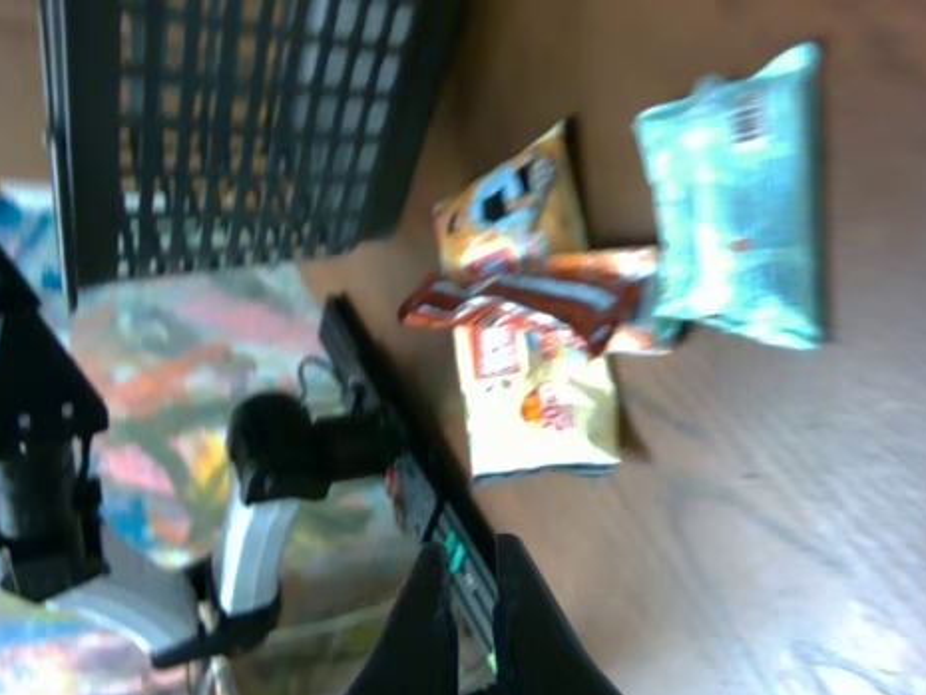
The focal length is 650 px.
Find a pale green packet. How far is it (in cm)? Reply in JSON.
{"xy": [727, 140], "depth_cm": 29.3}
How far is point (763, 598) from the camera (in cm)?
31.5
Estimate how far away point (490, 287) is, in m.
0.389
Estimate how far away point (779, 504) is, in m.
0.304
